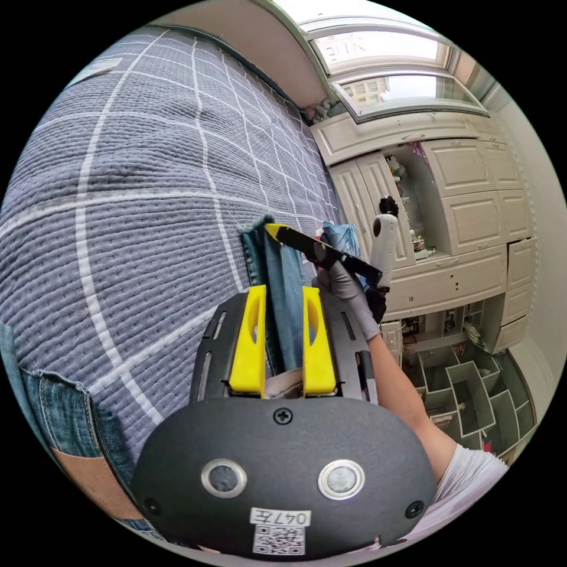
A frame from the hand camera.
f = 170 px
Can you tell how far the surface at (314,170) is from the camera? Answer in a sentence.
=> From where the picture was taken, the surface at (314,170) is about 149.8 cm away.
